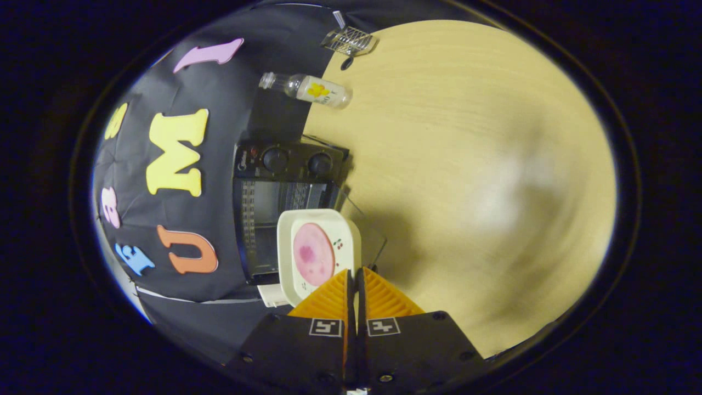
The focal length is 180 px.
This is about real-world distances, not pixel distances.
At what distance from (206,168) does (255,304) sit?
876mm

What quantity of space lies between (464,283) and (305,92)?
425mm

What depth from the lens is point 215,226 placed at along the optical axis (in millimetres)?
554

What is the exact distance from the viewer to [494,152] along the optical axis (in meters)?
0.128

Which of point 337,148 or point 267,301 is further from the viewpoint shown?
point 267,301

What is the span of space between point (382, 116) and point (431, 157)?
0.121 m

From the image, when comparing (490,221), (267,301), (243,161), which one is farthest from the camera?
(267,301)

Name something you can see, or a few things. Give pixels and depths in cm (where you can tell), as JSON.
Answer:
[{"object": "open oven", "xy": [273, 219]}, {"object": "white plate", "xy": [285, 258], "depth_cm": 23.7}]

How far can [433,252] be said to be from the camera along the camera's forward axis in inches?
7.52

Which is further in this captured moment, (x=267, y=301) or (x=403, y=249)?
(x=267, y=301)

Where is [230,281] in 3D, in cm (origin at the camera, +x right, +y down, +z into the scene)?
(-67.4, 50.0, 69.3)

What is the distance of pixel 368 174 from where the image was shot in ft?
0.913

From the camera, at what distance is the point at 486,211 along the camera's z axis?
0.463 feet

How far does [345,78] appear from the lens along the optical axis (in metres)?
0.326

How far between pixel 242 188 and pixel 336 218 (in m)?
0.159

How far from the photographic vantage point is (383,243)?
255mm

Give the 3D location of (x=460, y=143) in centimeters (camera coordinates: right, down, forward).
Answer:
(12.3, -7.5, 15.8)

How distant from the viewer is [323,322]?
61 millimetres
